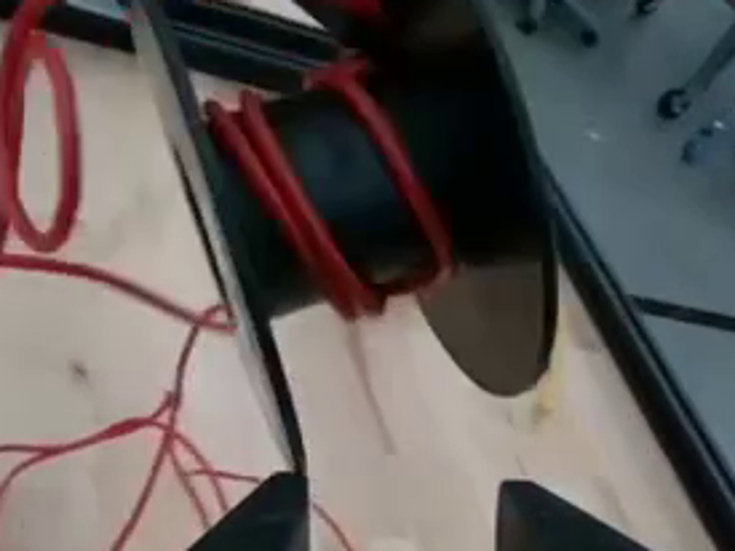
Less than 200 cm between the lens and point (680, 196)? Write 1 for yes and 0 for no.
0
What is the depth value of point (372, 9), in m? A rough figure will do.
approximately 0.11 m
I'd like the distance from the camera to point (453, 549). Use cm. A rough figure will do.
approximately 37 cm
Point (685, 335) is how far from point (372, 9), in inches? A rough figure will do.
approximately 91 in
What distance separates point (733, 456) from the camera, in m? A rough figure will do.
approximately 1.96 m
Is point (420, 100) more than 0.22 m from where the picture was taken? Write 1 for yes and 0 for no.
0
